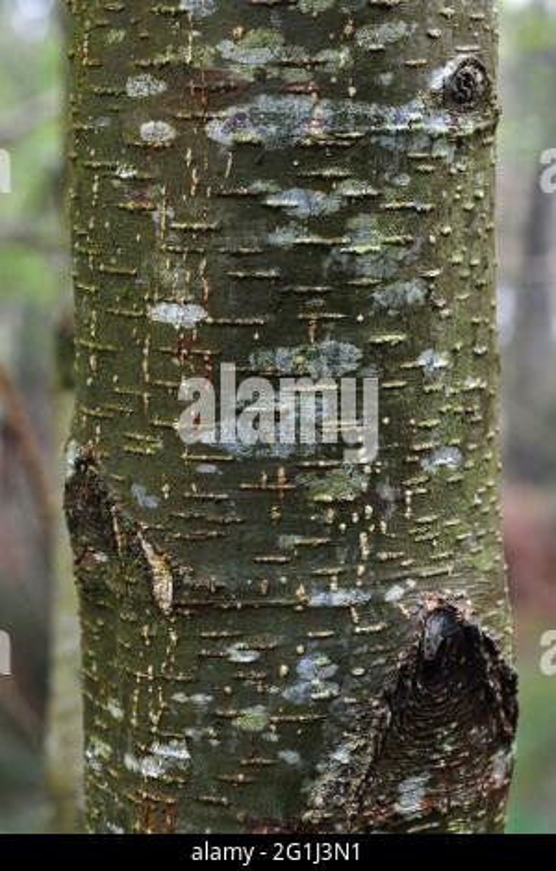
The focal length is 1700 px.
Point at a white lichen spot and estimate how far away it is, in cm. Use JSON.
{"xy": [308, 360], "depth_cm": 77.3}
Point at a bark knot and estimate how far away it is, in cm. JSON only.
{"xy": [467, 86], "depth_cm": 79.7}
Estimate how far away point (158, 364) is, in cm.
78.8
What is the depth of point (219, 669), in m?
0.792
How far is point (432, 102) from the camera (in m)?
0.783
